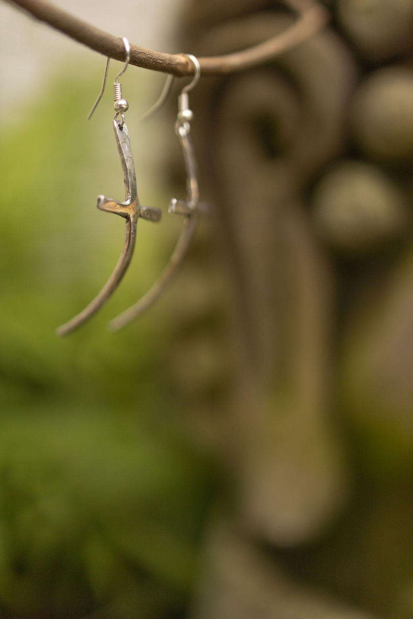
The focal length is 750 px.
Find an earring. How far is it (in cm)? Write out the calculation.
Location: (115, 206)
Edge pixels: (88, 318), (126, 38)
Span in pixels = √((126 − 88)² + (318 − 38)²) = 283 px
Actual span ≈ 5.5 cm
Distance = focal length × actual span / span in pixels = 750 × 5.5 / 283 = 14.6 cm
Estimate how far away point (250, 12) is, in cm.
21.2
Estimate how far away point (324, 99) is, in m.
0.20
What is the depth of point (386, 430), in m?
0.21
